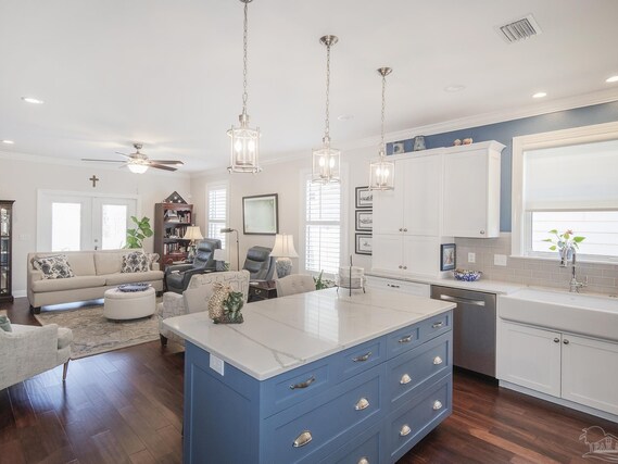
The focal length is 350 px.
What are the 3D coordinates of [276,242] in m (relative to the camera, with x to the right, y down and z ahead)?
(-0.48, 0.16, 5.09)

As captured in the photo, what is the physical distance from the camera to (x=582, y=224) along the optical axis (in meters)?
3.55

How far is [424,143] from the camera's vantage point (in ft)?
14.2

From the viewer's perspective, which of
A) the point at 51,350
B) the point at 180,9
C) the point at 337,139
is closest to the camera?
the point at 180,9

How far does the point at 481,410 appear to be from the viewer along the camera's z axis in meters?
3.01

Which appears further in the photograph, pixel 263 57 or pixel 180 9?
pixel 263 57

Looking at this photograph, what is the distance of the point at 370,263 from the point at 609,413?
2.81 m

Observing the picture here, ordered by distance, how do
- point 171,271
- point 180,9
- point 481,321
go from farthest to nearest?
point 171,271, point 481,321, point 180,9

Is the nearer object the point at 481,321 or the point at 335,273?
the point at 481,321

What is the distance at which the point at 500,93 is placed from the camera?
11.0 feet

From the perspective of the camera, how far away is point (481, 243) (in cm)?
405

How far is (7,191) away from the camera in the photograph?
631 cm

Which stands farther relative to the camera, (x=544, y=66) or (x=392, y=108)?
(x=392, y=108)

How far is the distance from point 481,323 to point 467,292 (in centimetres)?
31

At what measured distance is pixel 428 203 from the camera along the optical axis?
4.07 meters

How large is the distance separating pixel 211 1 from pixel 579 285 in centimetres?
381

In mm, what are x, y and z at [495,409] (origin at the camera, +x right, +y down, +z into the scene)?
(1560, 1483, 3034)

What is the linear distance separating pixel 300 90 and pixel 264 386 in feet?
8.82

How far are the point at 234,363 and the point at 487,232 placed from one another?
313cm

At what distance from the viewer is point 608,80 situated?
3.05 m

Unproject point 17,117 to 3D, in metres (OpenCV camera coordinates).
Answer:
(-3.50, -1.37, 4.10)

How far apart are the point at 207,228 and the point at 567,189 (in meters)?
6.83

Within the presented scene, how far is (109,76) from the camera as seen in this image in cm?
294
